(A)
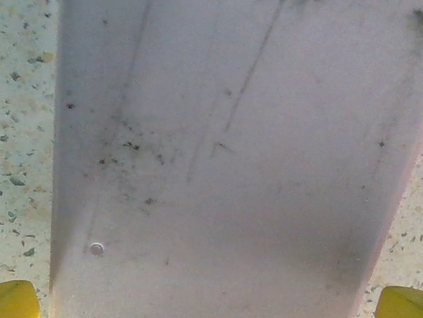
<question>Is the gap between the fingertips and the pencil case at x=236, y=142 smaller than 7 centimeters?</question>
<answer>Yes.</answer>
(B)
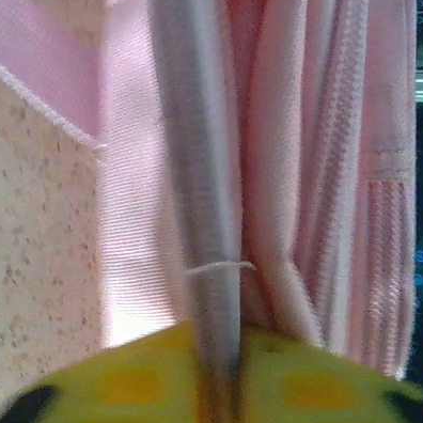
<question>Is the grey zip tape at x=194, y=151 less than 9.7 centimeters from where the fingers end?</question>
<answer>Yes.</answer>
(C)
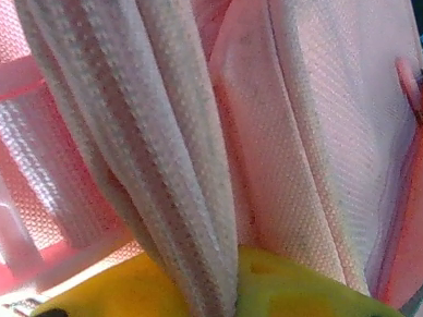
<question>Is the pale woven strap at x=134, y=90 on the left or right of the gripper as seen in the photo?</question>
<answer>left</answer>
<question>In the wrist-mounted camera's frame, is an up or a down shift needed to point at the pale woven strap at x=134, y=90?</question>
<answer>up</answer>
